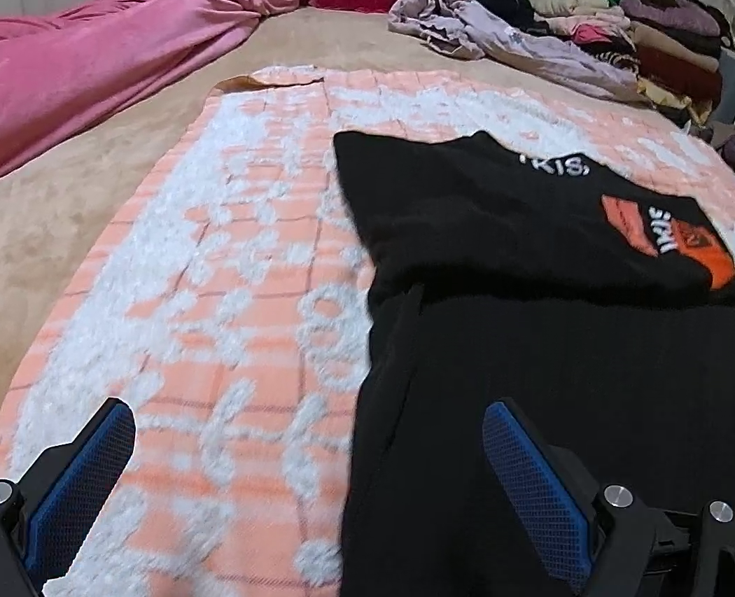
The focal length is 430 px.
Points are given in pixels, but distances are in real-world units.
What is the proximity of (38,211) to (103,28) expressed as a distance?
0.405 meters

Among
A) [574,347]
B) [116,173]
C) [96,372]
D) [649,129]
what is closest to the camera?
[96,372]

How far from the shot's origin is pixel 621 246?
28.0 cm

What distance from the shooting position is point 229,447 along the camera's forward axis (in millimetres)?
168

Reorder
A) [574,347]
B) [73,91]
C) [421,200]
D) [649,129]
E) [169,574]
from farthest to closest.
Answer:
[649,129] → [73,91] → [421,200] → [574,347] → [169,574]

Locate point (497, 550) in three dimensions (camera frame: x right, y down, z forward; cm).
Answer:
(5.4, 9.8, 14.4)

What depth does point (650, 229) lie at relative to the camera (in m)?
0.324

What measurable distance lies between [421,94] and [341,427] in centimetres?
51.4

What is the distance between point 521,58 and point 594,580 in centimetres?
101.3

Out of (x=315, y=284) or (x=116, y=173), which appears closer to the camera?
(x=315, y=284)

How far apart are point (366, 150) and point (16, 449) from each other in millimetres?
296

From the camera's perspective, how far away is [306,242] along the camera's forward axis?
275 millimetres

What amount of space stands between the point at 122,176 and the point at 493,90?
0.566 m

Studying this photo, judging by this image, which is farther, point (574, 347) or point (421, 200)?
point (421, 200)

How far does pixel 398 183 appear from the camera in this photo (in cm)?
29.6

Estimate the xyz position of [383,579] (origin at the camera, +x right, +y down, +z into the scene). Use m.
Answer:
(0.009, 0.101, 0.131)

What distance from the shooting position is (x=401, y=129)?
1.449 ft

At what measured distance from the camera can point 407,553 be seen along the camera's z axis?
0.455 feet

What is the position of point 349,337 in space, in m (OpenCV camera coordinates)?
(-0.009, 0.020, 0.222)

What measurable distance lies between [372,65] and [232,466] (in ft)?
2.372

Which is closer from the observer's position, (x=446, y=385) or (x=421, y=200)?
(x=446, y=385)

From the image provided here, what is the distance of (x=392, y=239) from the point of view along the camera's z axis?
254 millimetres

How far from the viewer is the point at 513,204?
0.937 feet
